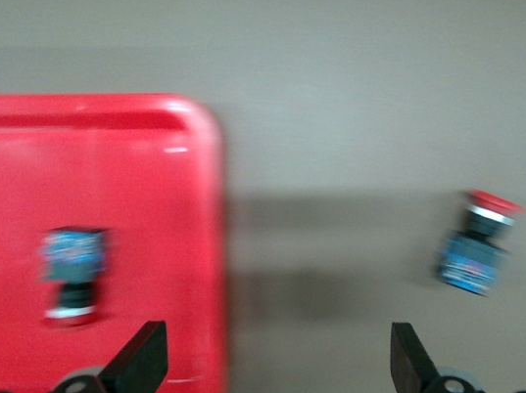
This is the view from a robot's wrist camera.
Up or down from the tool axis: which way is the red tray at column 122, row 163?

It's up in the gripper's frame.

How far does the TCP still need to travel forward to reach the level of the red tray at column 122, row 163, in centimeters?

Roughly 14.9 cm.

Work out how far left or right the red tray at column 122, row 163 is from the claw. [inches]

Just about 5.4 in to the left.

